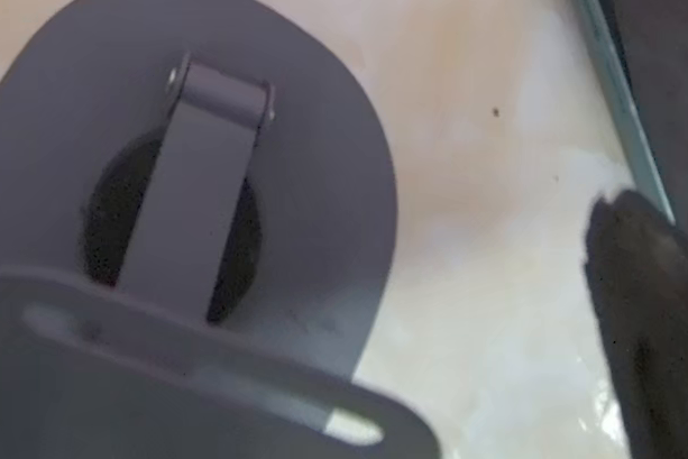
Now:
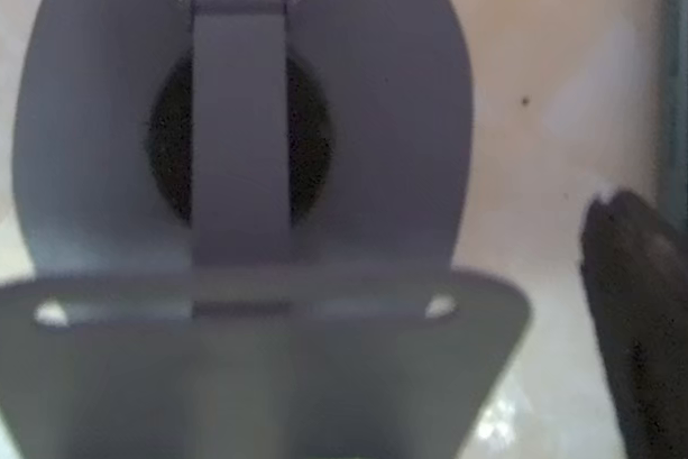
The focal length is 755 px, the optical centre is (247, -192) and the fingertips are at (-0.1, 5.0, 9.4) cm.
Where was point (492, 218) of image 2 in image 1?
[506, 224]
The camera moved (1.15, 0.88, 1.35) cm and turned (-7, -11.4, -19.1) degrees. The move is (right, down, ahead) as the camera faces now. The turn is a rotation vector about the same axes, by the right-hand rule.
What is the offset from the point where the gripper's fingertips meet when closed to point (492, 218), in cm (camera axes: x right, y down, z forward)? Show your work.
Same point in image 1: (506, 224)
Lens distortion: small, but non-square pixels can throw off triangulation
Estimated depth ≈ 13.4 cm
Right of the camera ≈ 4.4 cm
Down from the camera ≈ 6.8 cm
From the fingertips = (right, down, depth) - fingertips = (4.4, 6.8, 13.4) - (-0.1, 5.0, 9.4) = (4.5, 1.8, 4.0) cm
Is that point where the fingertips would close? no
